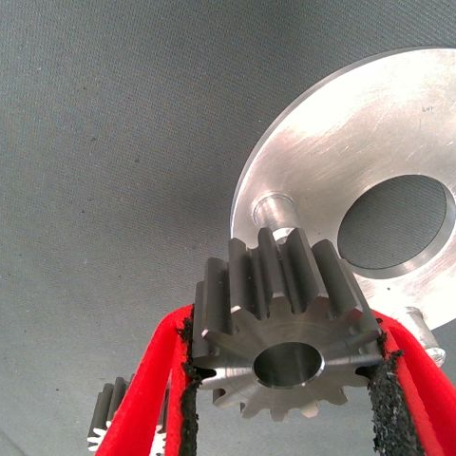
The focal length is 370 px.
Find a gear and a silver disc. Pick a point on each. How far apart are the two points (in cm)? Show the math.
Gear: at (286, 325), depth ≈ 7.4 cm
Silver disc: at (450, 116), depth ≈ 12.8 cm
Gap across the image ≈ 8.7 cm
Depth gap = 12.8 − 7.4 = 5.4 cm
Total distance = √(gap across the image² + depth gap²) = √(8.7² + 5.4²) = 10.2 cm
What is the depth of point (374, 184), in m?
0.139
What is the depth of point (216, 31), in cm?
11.3
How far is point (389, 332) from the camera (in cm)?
7.9
